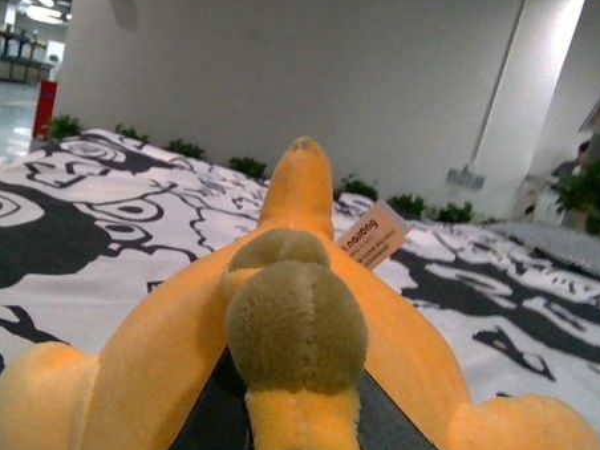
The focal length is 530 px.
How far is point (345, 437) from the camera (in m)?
0.063
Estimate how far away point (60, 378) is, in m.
0.158
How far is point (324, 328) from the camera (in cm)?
7.0
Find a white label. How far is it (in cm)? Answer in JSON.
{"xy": [372, 239], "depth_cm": 21.9}
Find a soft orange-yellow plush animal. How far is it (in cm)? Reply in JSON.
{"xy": [82, 424], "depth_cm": 13.7}
